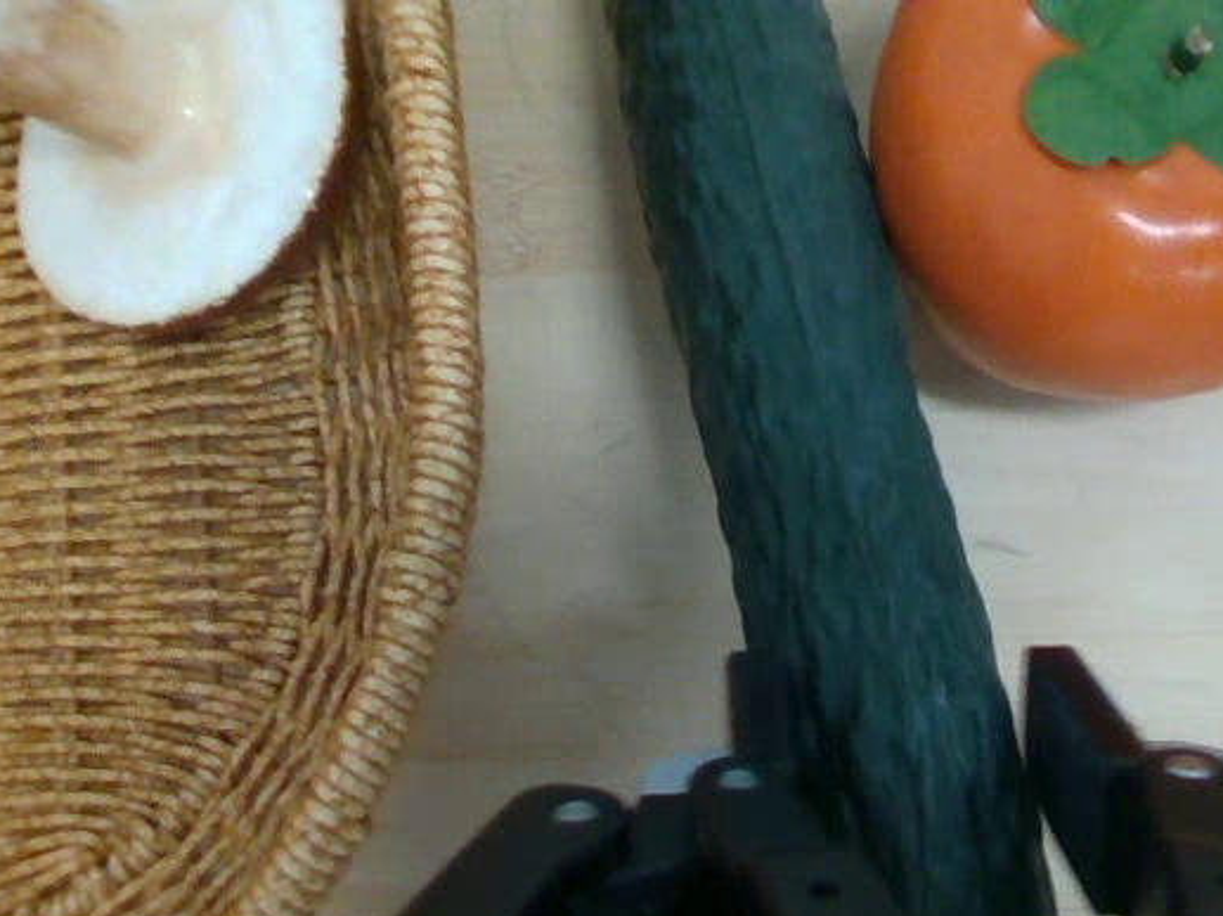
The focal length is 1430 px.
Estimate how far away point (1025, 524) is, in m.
0.256
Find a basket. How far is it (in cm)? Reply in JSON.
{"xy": [192, 543], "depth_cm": 26.7}
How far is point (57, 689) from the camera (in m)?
0.267
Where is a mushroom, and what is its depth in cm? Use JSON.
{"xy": [188, 119], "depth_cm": 24.0}
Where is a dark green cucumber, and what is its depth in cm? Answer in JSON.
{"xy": [850, 566], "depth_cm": 18.4}
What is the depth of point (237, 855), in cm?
25.4
